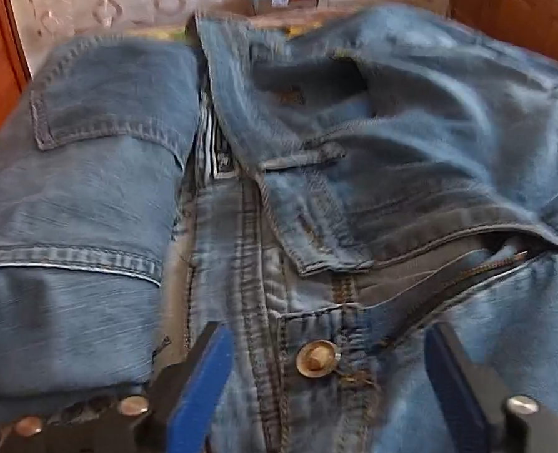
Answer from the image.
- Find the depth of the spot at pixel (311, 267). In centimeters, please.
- 18.2 centimeters
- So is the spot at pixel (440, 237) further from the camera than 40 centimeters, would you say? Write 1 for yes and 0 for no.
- 0
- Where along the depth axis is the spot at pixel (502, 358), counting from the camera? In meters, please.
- 0.121 meters
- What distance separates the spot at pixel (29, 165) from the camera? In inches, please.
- 6.7 inches
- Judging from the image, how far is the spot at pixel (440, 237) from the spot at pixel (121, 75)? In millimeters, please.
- 210 millimeters
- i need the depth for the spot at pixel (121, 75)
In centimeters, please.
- 21.6 centimeters
